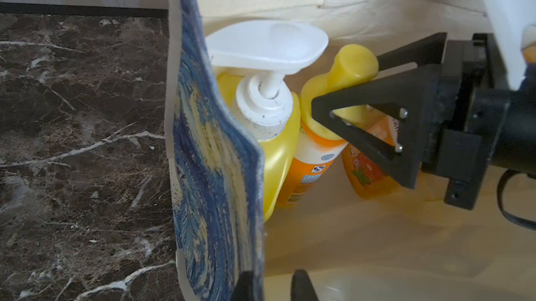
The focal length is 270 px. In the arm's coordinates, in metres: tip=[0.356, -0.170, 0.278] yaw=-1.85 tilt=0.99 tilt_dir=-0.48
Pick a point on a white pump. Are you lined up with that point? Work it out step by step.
White pump: pixel (274, 47)
Going straight down, the gripper lands at: (208, 285)
Gap right in the image ≈ -0.005 m (measured parallel to the ground, though from here the point appears right of the landing spot)
Gap up in the image ≈ 0.084 m
Image right, in the arm's axes = (cos(yaw), sin(yaw)) = (cos(-1.85), sin(-1.85)) = (-0.276, -0.961)
Image up, in the arm's axes = (-sin(yaw), cos(yaw)) = (0.961, -0.276)
Move = gap right × image right + gap up × image up = -0.005 × (-0.276, -0.961) + 0.084 × (0.961, -0.276) = (0.082, -0.018) m
New position = tip + move = (0.356, -0.170) + (0.082, -0.018) = (0.438, -0.188) m
Length of the move = √(0.082² + (-0.018)²) = 0.084 m
Lined up (within 0.02 m)? 0.084 ≥ 0.02, so no
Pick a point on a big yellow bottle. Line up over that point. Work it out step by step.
Big yellow bottle: pixel (354, 67)
Going straight down, the gripper lands at: (208, 285)
Gap right in the image ≈ 0.058 m
Gap up in the image ≈ 0.116 m
Image right, in the arm's axes = (cos(yaw), sin(yaw)) = (cos(-1.85), sin(-1.85)) = (-0.276, -0.961)
Image up, in the arm's axes = (-sin(yaw), cos(yaw)) = (0.961, -0.276)
Move = gap right × image right + gap up × image up = 0.058 × (-0.276, -0.961) + 0.116 × (0.961, -0.276) = (0.095, -0.088) m
New position = tip + move = (0.356, -0.170) + (0.095, -0.088) = (0.451, -0.258) m
Length of the move = √(0.095² + (-0.088)²) = 0.129 m
Already lined up (within 0.02 m)? 0.129 ≥ 0.02, so no
